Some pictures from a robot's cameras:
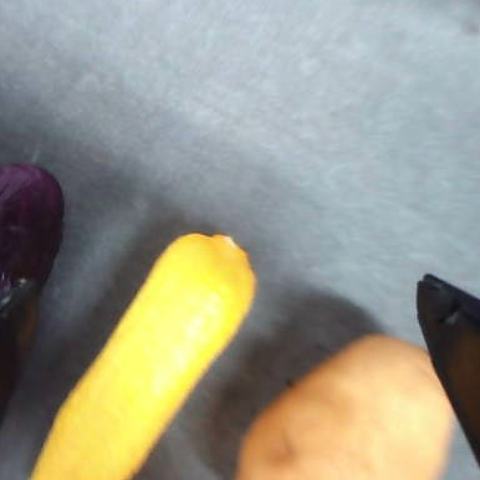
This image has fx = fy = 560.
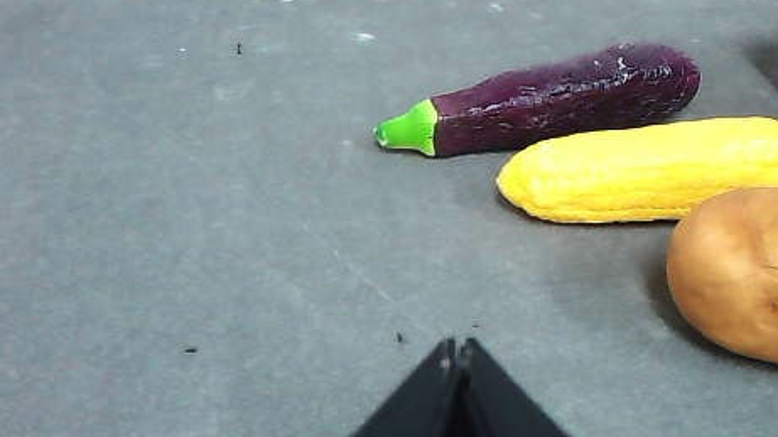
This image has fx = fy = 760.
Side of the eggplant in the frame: right.
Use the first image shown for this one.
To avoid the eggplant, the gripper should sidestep right.
